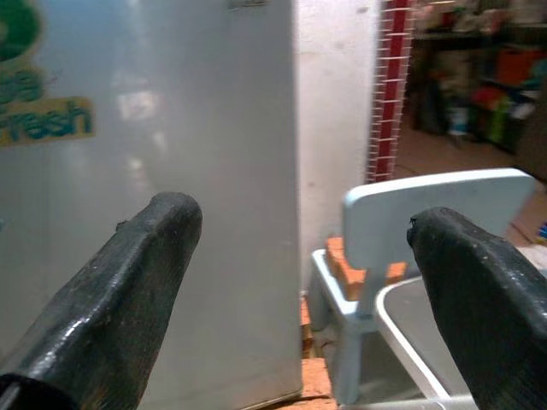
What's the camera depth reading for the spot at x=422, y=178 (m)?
0.554
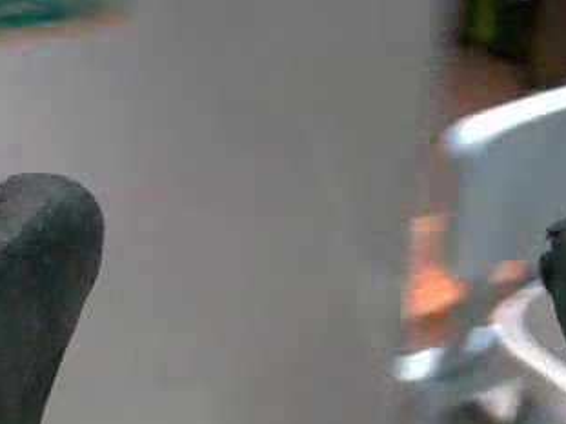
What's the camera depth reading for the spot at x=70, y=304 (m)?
0.092
